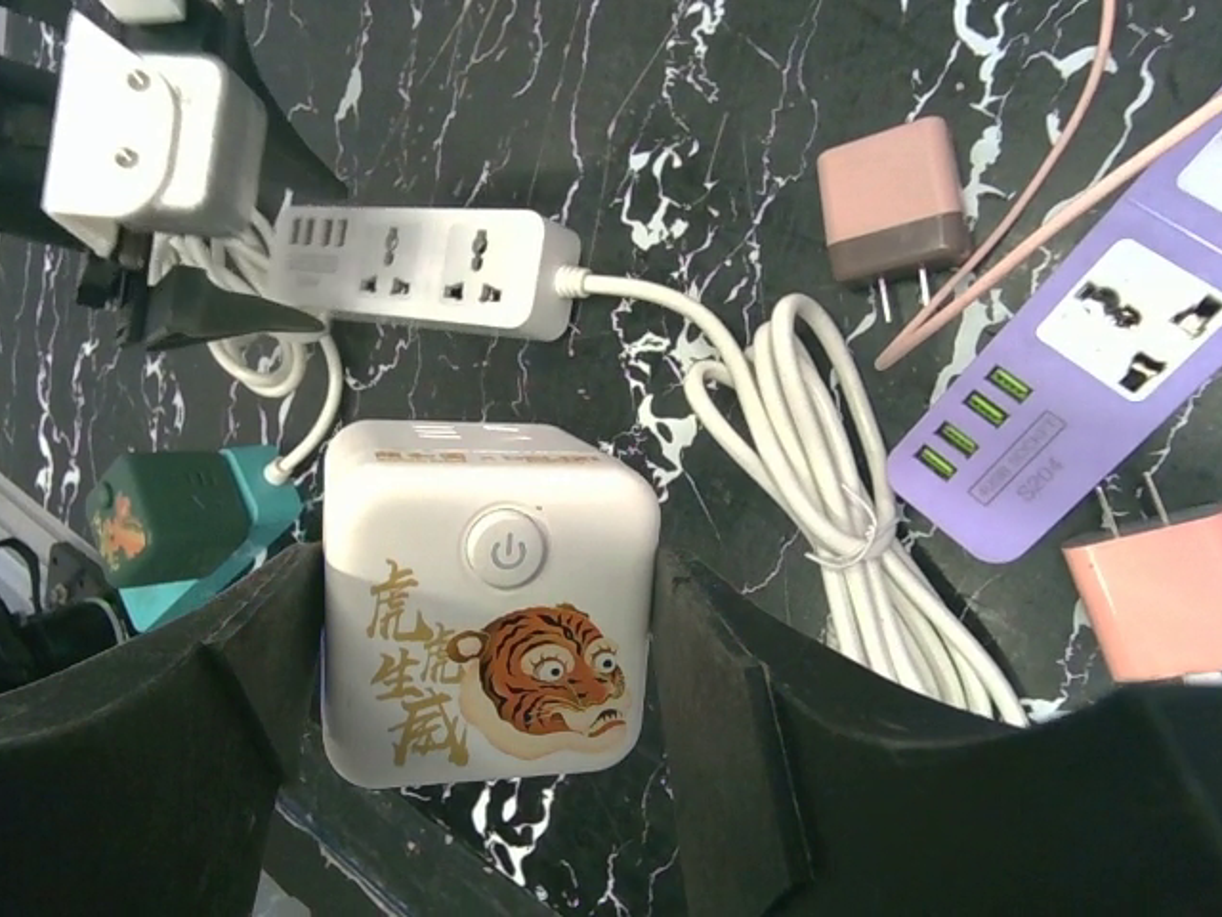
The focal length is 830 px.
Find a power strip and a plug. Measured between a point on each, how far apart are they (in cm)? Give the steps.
Power strip: at (1211, 247), depth ≈ 21.7 cm
Plug: at (1167, 581), depth ≈ 23.1 cm
Offset across the image ≈ 9.1 cm
Depth offset = 23.1 - 21.7 = 1.4 cm
Straight-line distance = sqrt(offset across the image^2 + depth offset^2) = sqrt(9.1^2 + 1.4^2) = 9.2 cm
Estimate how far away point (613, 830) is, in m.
0.376
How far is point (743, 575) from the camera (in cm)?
33.1
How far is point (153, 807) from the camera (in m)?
0.081
